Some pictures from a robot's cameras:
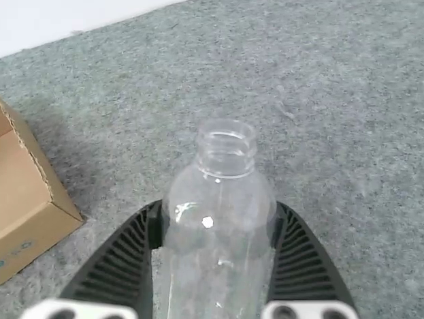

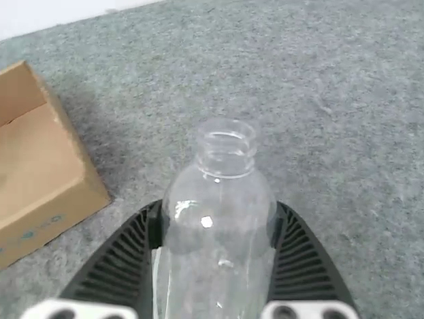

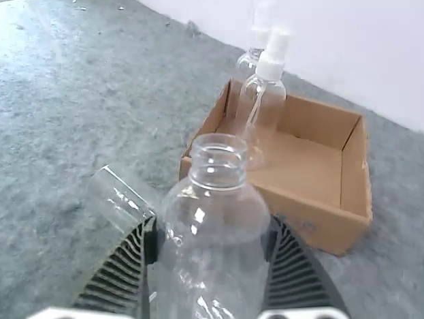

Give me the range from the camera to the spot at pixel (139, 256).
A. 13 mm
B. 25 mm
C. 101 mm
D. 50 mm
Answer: C.
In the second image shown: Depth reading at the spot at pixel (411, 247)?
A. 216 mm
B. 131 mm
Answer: A.
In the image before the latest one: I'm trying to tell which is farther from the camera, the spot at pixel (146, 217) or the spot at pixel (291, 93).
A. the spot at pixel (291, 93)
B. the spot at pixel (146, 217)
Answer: A.
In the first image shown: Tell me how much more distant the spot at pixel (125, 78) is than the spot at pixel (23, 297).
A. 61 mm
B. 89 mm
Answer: B.
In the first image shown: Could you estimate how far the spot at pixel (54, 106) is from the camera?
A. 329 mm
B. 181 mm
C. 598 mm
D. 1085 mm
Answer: A.
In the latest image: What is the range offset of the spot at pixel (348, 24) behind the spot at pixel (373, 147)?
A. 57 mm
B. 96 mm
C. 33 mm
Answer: A.
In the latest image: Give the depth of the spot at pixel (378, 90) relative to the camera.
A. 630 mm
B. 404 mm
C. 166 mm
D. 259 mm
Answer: B.
